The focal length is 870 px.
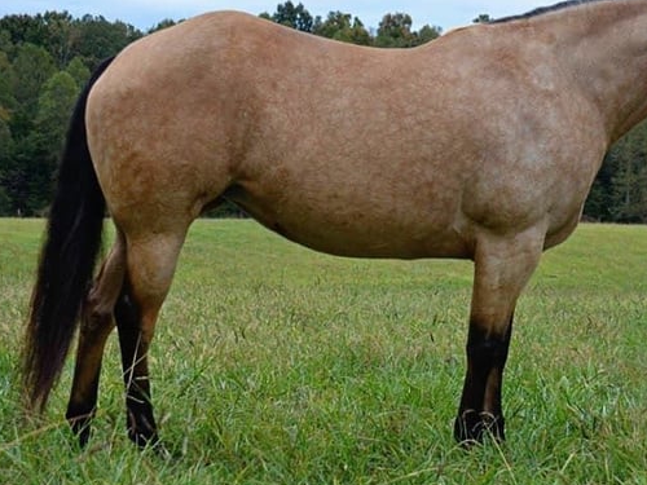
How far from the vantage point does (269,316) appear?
8259 millimetres

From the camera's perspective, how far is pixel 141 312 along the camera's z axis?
4.43 m

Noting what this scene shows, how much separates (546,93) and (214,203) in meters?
1.83

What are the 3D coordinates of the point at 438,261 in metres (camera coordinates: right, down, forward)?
(2.98, 0.50, 22.44)

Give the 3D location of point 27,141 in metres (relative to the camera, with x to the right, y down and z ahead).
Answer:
(-8.83, -3.02, 26.89)

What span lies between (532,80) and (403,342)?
3.15 metres

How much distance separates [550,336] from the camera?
7.99 meters

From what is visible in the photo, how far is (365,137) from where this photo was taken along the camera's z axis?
432 centimetres

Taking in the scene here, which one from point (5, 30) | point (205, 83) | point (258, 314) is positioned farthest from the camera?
point (5, 30)

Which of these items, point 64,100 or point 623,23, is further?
point 64,100

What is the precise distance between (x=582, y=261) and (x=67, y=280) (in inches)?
756

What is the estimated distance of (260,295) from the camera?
34.6 feet

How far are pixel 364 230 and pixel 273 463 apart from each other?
4.11ft

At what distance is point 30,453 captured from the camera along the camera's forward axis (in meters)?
3.64

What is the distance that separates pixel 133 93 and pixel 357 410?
6.86ft

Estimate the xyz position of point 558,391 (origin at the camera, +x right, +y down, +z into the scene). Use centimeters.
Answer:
(142, 90, 515)

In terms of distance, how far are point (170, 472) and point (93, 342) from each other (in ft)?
3.14

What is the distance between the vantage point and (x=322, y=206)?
4389 mm

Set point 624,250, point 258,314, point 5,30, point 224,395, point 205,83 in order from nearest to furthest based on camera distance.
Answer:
point 205,83
point 224,395
point 258,314
point 624,250
point 5,30

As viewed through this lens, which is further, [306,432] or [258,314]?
[258,314]

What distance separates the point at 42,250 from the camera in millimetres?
4676

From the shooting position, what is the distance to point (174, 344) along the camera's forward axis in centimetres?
677

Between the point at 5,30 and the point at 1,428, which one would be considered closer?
the point at 1,428
